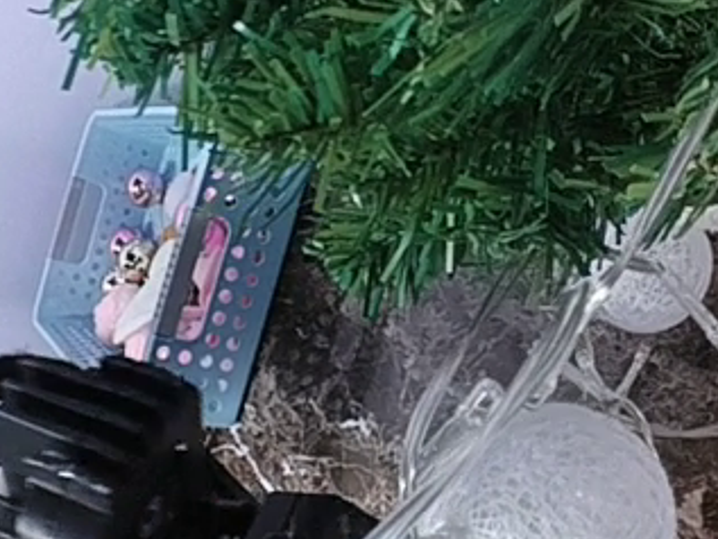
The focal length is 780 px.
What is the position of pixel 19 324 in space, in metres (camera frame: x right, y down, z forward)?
(-0.339, 0.062, 0.728)

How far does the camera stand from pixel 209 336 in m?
0.487

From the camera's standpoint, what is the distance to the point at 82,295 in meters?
0.701

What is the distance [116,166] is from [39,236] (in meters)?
0.110

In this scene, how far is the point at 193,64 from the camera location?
0.136 metres

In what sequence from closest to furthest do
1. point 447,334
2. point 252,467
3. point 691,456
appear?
point 691,456, point 447,334, point 252,467

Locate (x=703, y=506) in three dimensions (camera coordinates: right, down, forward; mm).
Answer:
(126, 89, 260)

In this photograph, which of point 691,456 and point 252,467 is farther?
point 252,467

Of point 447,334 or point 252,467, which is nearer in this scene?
point 447,334

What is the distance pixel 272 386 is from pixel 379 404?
0.105 meters

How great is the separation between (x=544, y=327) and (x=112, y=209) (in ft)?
1.605

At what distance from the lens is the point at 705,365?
0.273m

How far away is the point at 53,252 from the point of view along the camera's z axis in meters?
0.682

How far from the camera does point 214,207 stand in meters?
0.468

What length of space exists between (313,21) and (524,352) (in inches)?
9.63

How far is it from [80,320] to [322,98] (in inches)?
24.46

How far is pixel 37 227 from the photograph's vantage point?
0.715 metres

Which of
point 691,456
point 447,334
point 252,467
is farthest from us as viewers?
point 252,467

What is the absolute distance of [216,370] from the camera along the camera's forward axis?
49.6cm

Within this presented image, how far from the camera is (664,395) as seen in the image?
0.284 meters

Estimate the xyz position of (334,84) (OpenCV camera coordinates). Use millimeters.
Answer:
(-4, -31, 127)
